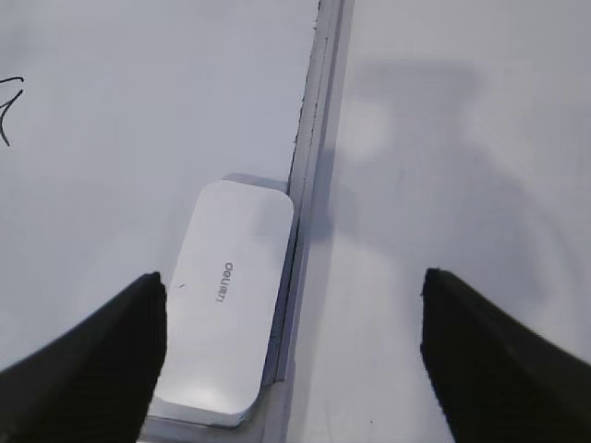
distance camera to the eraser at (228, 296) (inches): 10.2
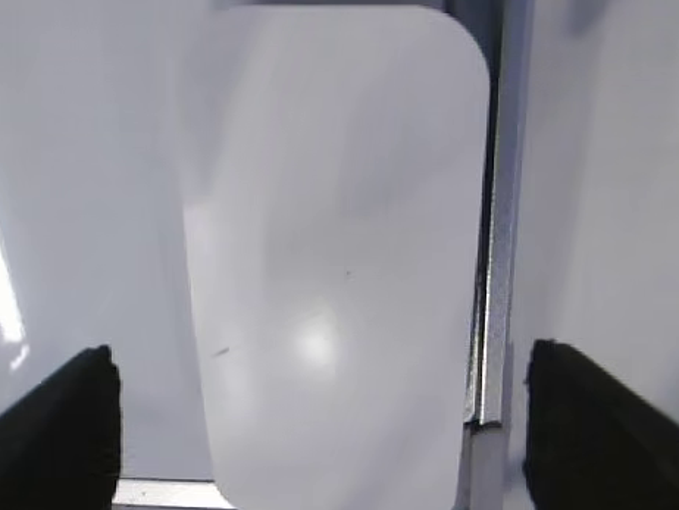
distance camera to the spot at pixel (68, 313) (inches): 8.5
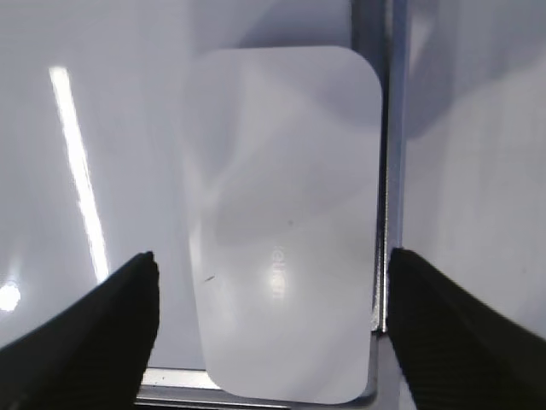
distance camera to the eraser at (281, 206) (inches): 5.4
